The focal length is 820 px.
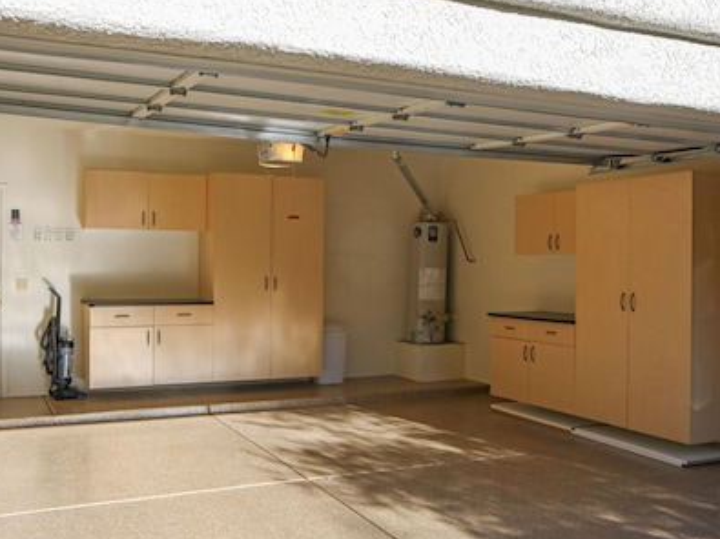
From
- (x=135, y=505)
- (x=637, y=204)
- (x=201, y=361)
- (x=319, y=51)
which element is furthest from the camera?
(x=201, y=361)

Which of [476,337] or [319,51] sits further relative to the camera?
[476,337]

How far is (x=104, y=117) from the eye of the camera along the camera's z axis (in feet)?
17.9

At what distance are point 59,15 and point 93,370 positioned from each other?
645 centimetres

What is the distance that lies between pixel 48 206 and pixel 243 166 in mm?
2120

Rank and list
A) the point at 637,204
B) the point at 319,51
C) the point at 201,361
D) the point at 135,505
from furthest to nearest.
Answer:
the point at 201,361, the point at 637,204, the point at 135,505, the point at 319,51

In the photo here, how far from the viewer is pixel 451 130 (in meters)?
5.87

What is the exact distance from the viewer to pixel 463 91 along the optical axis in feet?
9.43

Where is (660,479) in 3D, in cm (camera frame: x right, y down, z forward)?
(211, 148, 573)

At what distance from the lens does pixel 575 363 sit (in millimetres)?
7238

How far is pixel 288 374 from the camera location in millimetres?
8914

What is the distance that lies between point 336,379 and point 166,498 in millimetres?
4425

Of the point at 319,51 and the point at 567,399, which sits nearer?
the point at 319,51

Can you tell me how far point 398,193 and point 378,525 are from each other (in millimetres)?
6016

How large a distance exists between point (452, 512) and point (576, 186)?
3678 mm

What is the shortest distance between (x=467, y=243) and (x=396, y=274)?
988mm

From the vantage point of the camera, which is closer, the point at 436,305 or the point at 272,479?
the point at 272,479

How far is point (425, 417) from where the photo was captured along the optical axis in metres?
7.87

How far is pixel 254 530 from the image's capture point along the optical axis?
448 cm

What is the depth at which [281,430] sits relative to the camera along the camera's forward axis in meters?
7.18

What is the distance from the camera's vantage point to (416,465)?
600 centimetres

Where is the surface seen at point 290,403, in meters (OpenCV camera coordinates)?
(-0.71, 1.37, 8.27)

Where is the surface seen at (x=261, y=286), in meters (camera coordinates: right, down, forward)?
(-1.06, 0.19, 8.73)
